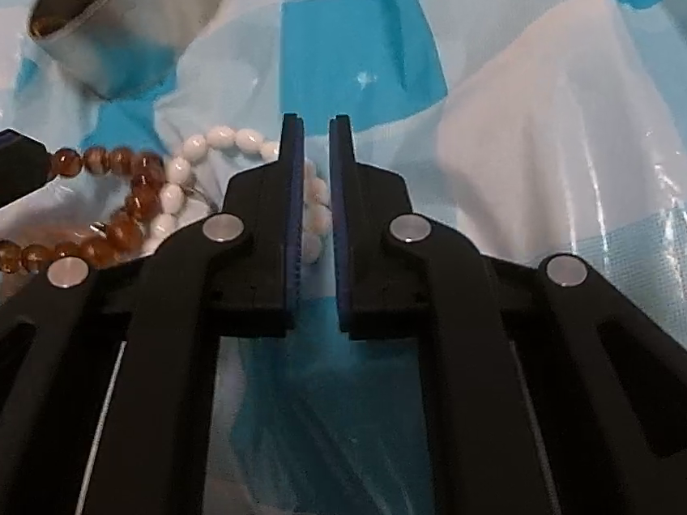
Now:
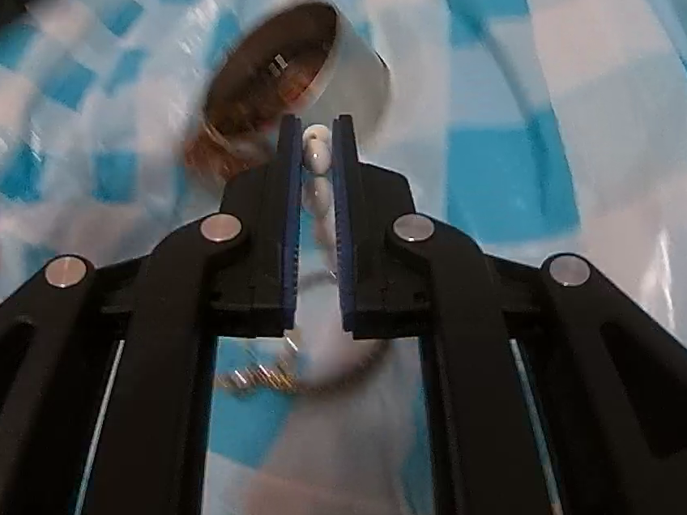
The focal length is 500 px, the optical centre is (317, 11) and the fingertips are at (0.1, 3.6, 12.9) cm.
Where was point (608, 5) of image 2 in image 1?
out of view
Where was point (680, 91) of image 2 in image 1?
out of view
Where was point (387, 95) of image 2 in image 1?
out of view
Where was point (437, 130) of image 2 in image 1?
[273, 8]
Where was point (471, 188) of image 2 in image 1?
[310, 60]
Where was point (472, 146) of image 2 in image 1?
[310, 15]
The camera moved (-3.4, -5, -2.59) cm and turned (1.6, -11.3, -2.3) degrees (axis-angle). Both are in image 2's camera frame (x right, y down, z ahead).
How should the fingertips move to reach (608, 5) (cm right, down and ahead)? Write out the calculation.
Match in image 1: out of view, so can't triangulate
Depth ≈ 19.6 cm
Right of the camera ≈ 13.0 cm
Down from the camera ≈ -0.3 cm
From the fingertips = (right, down, depth) − fingertips = (13.0, -0.3, 19.6) − (0.1, 3.6, 12.9) = (12.9, -3.9, 6.7) cm
Would closing now pinch that exact spot? no
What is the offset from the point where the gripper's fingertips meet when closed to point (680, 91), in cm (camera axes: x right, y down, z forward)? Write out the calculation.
Match in image 1: out of view, so can't triangulate
Depth ≈ 14.6 cm
Right of the camera ≈ 13.3 cm
Down from the camera ≈ 2.9 cm
From the fingertips = (right, down, depth) − fingertips = (13.3, 2.9, 14.6) − (0.1, 3.6, 12.9) = (13.2, -0.7, 1.7) cm
Would closing now pinch that exact spot? no
